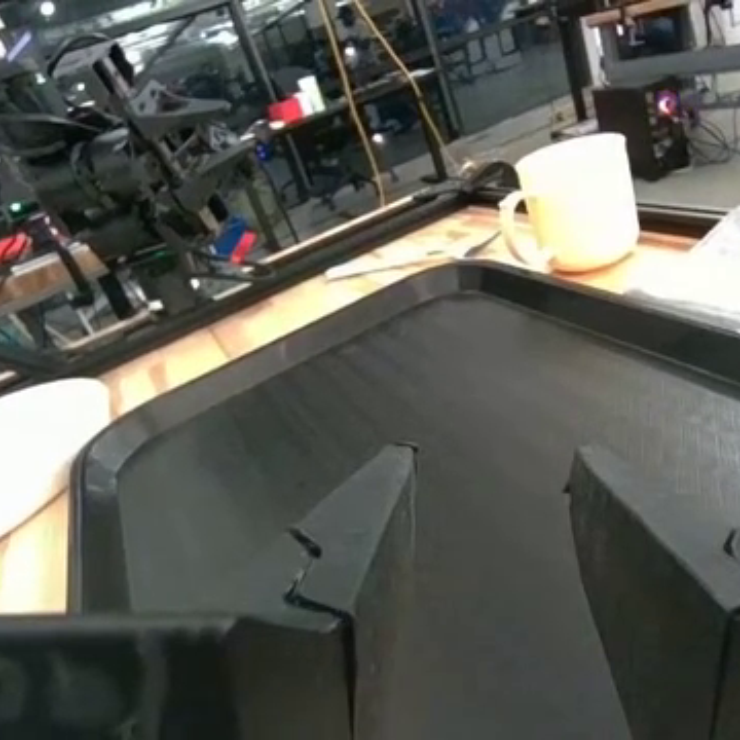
| lateral correction for the tray at (570, 430) | right: 5.6 cm |
| the tray at (570, 430) range from camera | 35.5 cm |
